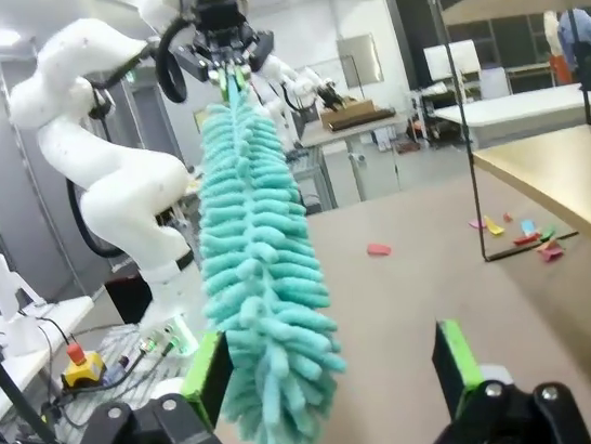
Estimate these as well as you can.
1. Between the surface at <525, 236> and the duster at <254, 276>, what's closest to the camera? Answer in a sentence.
The duster at <254, 276> is nearer.
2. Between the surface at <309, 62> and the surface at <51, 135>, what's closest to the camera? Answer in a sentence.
The surface at <51, 135> is nearer.
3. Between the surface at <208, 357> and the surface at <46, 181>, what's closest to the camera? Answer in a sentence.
The surface at <208, 357> is nearer.
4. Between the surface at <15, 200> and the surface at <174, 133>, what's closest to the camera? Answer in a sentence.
The surface at <15, 200> is nearer.
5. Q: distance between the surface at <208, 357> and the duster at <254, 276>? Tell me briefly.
Close to 7 cm.
